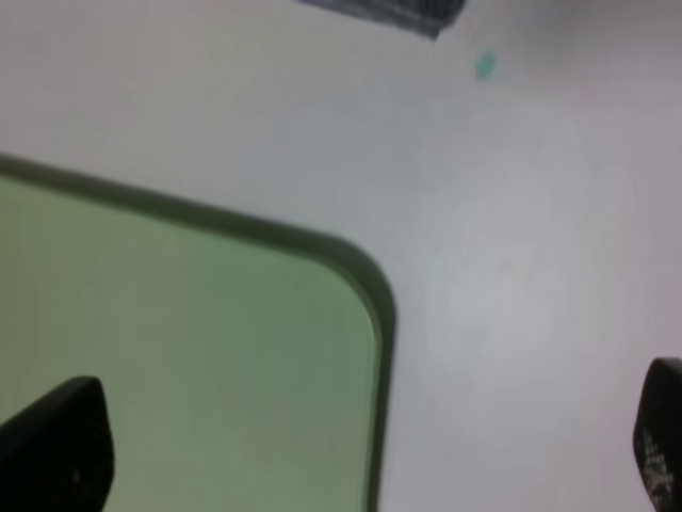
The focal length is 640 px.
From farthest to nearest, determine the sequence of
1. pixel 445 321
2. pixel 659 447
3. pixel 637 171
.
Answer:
pixel 445 321, pixel 637 171, pixel 659 447

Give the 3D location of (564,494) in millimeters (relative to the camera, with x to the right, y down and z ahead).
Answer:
(90, 97, 271)

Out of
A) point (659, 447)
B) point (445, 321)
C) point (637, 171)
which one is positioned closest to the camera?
point (659, 447)

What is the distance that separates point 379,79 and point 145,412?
0.581ft

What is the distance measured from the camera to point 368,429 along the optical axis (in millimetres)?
301

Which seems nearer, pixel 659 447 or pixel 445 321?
pixel 659 447

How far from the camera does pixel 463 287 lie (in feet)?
0.856

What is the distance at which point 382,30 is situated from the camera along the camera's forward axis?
242 millimetres

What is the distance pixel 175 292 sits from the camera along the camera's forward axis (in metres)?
0.327

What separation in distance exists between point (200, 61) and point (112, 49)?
0.049m

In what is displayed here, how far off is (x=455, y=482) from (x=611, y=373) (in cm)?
9.0

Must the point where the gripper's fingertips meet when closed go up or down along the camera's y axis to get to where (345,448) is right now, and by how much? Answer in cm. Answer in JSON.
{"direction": "down", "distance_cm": 6.0}

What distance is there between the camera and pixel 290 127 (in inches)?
10.71

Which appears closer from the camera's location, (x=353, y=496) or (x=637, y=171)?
(x=637, y=171)

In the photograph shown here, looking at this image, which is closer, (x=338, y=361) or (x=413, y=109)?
(x=413, y=109)

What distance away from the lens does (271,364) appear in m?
0.315

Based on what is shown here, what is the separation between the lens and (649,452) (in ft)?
0.315

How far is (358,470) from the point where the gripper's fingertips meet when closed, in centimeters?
20.1

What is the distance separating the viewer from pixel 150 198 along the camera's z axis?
31.7 cm

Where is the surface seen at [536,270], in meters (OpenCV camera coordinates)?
(0.072, 0.004, 0.246)

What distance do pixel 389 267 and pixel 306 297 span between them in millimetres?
44

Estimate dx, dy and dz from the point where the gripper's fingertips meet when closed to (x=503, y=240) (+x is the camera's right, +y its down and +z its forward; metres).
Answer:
(0.056, -0.038, 0.124)

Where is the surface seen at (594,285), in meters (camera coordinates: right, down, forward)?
(0.090, 0.009, 0.238)

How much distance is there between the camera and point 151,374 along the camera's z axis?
1.161 ft

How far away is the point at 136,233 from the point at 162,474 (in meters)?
0.228

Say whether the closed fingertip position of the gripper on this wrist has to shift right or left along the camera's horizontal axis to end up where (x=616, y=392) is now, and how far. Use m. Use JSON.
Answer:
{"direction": "right", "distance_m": 0.041}

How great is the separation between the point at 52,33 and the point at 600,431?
304 mm
